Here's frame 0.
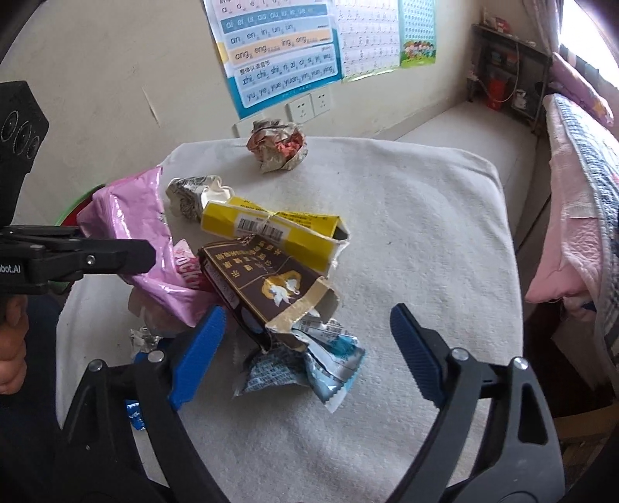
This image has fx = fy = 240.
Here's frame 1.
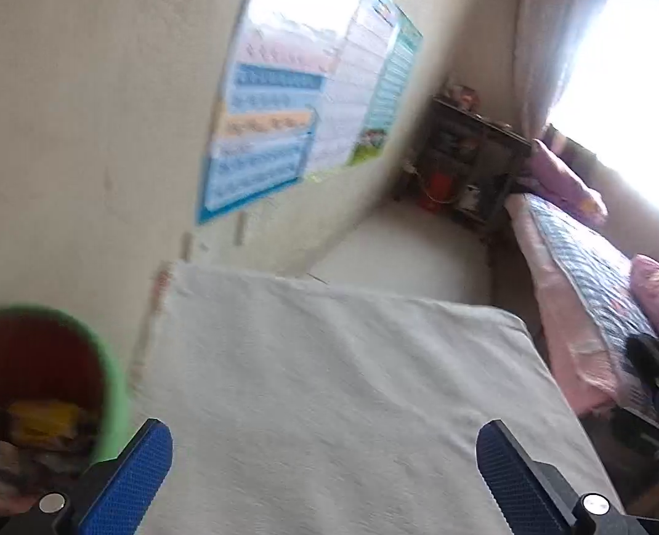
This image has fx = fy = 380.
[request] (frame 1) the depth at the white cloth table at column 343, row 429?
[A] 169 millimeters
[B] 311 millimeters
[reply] [B] 311 millimeters
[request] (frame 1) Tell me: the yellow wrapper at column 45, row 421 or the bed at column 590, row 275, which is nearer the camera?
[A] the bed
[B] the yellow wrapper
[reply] [B] the yellow wrapper
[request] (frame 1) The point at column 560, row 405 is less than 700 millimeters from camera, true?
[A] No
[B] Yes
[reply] [B] Yes
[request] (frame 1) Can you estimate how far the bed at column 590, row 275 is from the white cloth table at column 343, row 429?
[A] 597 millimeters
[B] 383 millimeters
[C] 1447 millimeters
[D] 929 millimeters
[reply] [D] 929 millimeters
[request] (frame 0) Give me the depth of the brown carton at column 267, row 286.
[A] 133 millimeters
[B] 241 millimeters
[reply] [A] 133 millimeters
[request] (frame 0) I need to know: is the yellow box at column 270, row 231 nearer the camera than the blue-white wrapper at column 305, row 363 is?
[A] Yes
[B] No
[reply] [B] No
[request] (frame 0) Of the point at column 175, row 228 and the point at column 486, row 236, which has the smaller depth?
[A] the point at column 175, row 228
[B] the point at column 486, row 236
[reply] [B] the point at column 486, row 236
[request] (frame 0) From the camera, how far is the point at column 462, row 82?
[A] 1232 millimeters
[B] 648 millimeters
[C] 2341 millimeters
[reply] [A] 1232 millimeters
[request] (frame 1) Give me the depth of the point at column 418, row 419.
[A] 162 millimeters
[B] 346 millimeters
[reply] [B] 346 millimeters
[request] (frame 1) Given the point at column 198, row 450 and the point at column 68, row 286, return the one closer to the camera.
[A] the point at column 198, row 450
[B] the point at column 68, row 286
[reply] [A] the point at column 198, row 450
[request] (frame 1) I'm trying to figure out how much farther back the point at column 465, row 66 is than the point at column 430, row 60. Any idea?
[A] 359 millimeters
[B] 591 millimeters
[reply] [B] 591 millimeters
